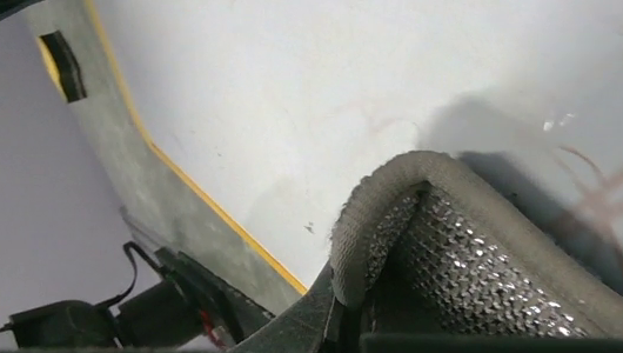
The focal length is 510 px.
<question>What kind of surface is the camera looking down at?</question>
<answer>It is a smooth white tabletop with a yellow-orange edge and some faint smudges.</answer>
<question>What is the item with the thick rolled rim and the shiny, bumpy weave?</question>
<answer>A grey textured cloth item with a bound edge</answer>
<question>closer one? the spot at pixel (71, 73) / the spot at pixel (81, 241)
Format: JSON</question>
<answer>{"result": "spot at pixel (71, 73)"}</answer>
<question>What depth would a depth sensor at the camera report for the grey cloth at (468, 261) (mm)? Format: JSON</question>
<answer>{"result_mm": 98}</answer>
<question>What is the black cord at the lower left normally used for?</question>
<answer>Carrying power or signals</answer>
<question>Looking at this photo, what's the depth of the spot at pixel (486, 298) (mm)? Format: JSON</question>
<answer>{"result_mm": 96}</answer>
